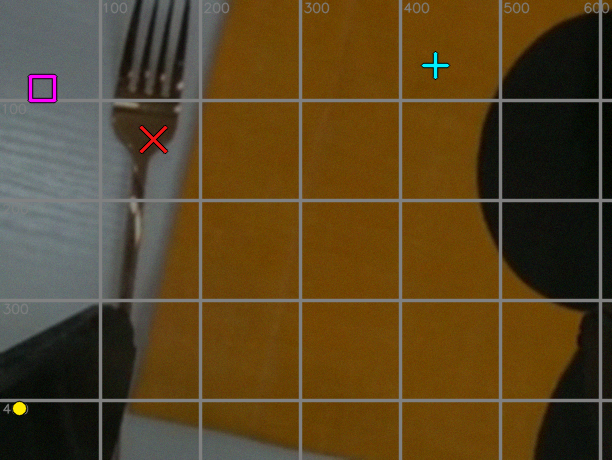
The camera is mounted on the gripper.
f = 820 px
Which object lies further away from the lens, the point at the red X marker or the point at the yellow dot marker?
point at the red X marker
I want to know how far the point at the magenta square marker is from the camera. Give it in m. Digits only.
0.298
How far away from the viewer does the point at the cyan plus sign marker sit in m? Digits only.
0.343
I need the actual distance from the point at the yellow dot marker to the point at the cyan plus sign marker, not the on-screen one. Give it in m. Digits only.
0.267
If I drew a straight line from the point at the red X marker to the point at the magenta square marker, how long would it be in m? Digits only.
0.041
